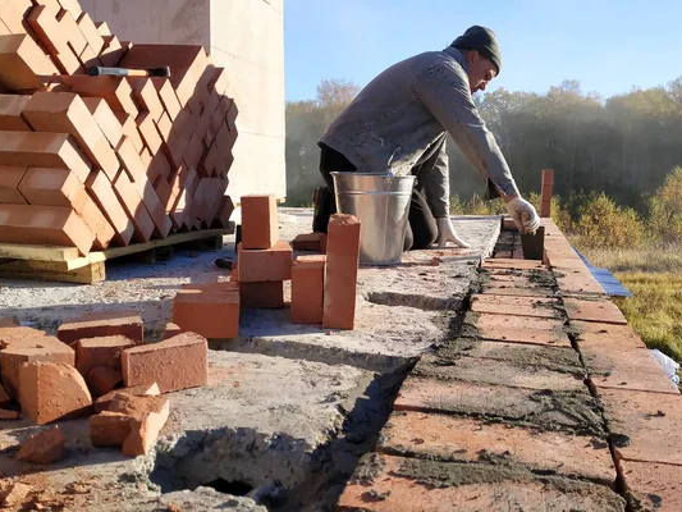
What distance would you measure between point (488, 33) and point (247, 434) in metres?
3.04

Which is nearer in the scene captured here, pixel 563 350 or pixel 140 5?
pixel 563 350

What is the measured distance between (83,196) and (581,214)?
25252mm

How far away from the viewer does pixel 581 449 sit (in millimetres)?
1297

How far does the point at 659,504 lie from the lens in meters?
1.10

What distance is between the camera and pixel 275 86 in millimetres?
6279

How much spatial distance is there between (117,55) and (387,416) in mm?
2956

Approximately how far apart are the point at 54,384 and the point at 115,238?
167 centimetres

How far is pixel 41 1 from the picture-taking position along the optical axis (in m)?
2.92

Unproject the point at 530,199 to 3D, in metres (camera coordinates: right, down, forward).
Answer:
(6.61, -1.99, 21.33)

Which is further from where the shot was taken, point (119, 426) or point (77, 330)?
point (77, 330)

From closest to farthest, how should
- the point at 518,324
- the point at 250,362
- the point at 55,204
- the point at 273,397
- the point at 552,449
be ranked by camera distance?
the point at 552,449 → the point at 273,397 → the point at 250,362 → the point at 518,324 → the point at 55,204

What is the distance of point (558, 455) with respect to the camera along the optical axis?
127cm

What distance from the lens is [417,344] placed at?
2.05 metres

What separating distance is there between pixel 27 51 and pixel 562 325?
2.56 metres

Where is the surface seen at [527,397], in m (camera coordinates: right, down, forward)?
(0.48, 0.36, 1.56)

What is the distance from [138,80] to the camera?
3.09 metres

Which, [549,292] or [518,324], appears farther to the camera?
[549,292]

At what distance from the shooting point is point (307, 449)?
136 centimetres

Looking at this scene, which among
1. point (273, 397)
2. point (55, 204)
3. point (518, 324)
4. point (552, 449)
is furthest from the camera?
point (55, 204)

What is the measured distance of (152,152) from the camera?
319 centimetres

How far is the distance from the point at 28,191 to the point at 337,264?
1.46 meters

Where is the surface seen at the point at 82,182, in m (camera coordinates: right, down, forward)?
(-1.15, -0.33, 2.70)
